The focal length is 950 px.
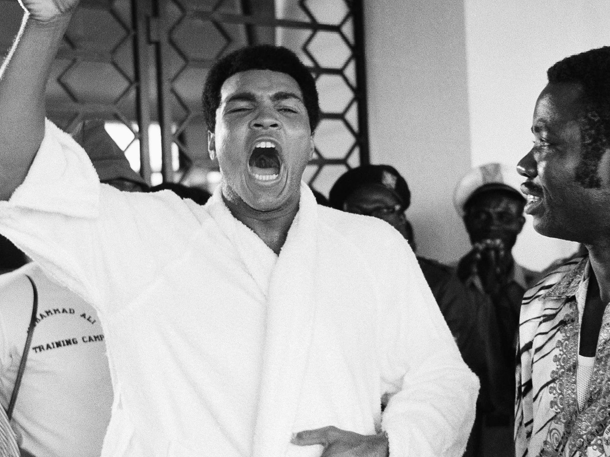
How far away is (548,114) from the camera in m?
1.78

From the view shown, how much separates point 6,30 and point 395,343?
6.48 m

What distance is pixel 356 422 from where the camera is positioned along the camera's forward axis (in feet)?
6.33

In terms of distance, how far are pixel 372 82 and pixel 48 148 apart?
3666mm

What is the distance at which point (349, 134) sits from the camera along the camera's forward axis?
17.2ft

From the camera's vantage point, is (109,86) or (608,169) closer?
(608,169)

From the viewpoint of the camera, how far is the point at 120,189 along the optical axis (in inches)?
107

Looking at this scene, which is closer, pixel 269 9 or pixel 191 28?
pixel 269 9

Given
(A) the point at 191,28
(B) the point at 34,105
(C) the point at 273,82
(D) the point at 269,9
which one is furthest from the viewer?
(A) the point at 191,28

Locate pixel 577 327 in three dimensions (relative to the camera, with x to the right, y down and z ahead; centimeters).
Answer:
(52, 19, 183)

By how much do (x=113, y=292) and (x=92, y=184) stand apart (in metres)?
0.23

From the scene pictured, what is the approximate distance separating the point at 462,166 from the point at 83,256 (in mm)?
3105

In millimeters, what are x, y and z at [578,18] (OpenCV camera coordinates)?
(1446, -1113, 4996)

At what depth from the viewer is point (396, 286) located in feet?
6.83

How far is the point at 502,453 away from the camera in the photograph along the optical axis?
3522 millimetres

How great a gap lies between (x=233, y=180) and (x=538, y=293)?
0.68 metres

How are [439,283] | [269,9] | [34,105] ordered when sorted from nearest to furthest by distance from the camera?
1. [34,105]
2. [439,283]
3. [269,9]

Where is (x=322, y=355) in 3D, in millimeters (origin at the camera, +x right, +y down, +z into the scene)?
(35, 254, 1913)

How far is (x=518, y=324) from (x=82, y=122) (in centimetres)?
197

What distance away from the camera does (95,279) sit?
1.83 metres

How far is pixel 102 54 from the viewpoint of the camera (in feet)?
14.3

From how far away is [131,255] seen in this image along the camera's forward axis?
1.87 m

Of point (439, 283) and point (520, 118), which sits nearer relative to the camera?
point (439, 283)
